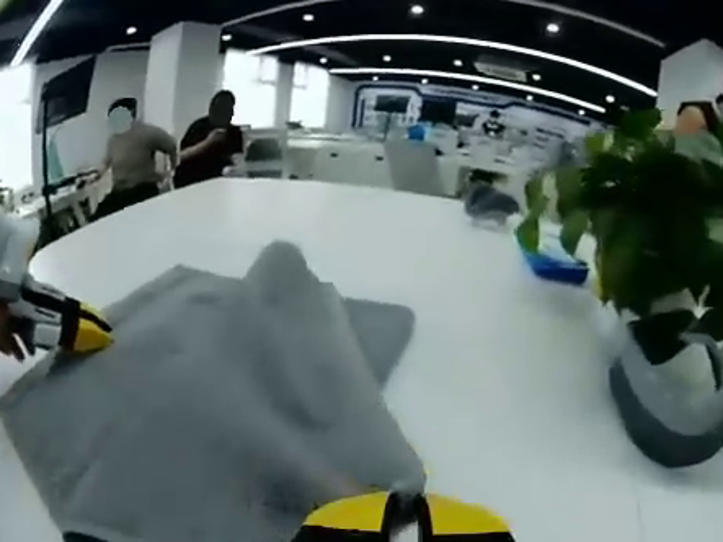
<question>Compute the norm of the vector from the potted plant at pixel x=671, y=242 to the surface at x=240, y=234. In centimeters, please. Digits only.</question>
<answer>61.9</answer>
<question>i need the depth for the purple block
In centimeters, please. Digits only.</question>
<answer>can't see any purple block</answer>
